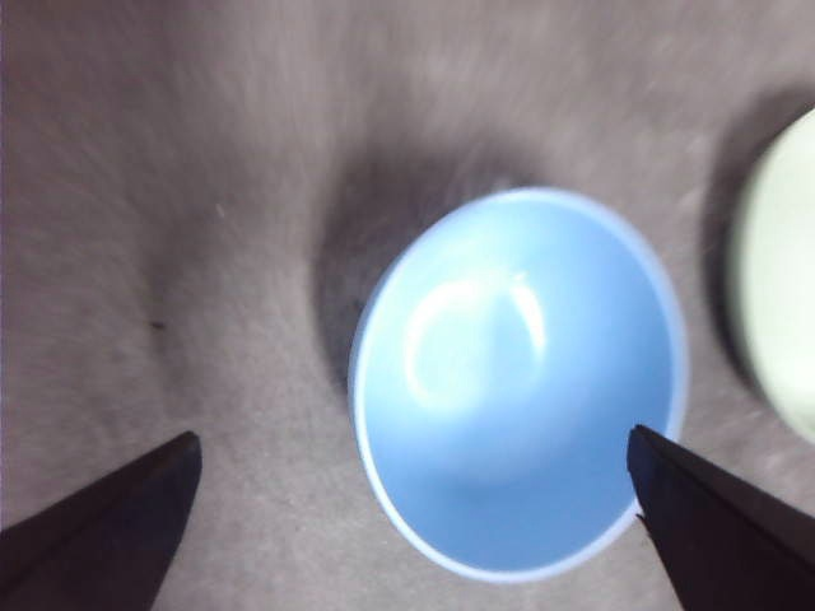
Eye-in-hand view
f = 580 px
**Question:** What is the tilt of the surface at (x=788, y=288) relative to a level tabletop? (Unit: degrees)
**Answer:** 4 degrees.

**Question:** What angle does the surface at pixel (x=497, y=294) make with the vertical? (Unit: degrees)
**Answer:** 53 degrees.

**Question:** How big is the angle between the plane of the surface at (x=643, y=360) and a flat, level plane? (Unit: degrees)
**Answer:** 59 degrees.

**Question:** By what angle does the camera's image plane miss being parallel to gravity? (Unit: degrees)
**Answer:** 68 degrees.

